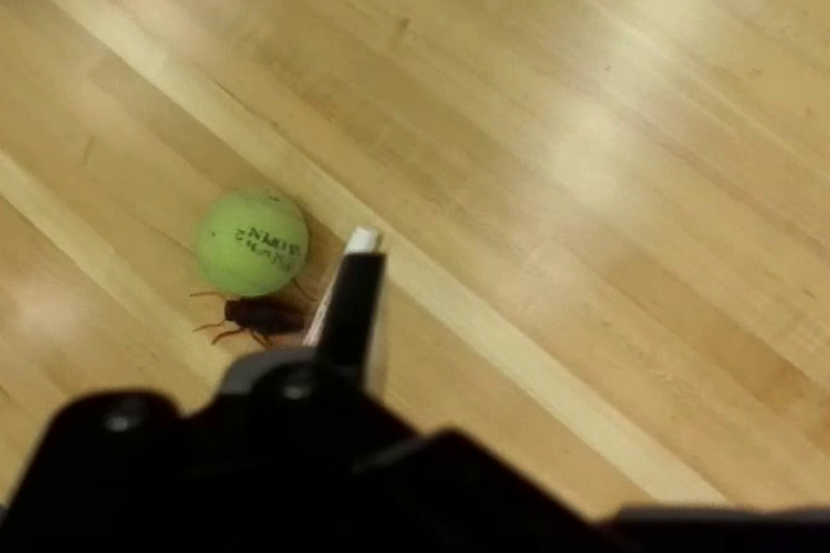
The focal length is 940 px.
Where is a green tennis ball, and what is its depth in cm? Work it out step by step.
Position in the image: (252, 232)
Opposite edges: (195, 246), (308, 240)
Apparent span = sqrt((308 - 195)**2 + (246 - 240)**2) = 113 px
Actual span ~ 6.1 cm
Depth = focal length * actual span / apparent span = 940 * 6.1 / 113 = 50.7 cm
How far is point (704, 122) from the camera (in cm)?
50.0
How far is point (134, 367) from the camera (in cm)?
61.1
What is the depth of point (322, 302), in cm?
56.5
